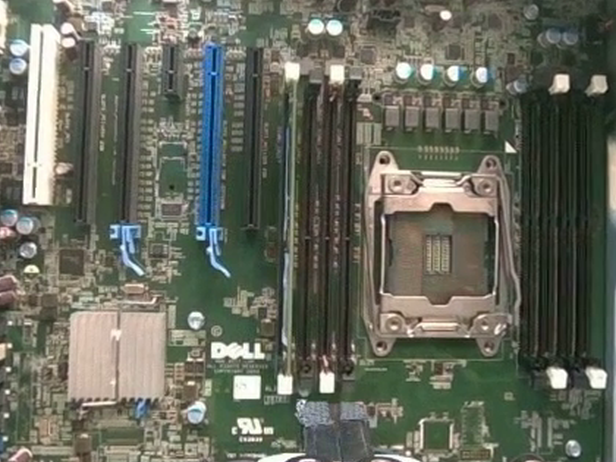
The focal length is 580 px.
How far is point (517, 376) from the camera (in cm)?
30.0
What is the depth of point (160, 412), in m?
0.29
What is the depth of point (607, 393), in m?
0.30
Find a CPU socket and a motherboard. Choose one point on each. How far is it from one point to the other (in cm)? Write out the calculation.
CPU socket: at (433, 244), depth ≈ 29.7 cm
Motherboard: at (267, 213), depth ≈ 29.4 cm
Offset across the image ≈ 8.6 cm
Depth offset = 29.7 − 29.4 = 0.3 cm
Straight-line distance = √(offset across the image² + depth offset²) = √(8.6² + 0.3²) = 8.6 cm
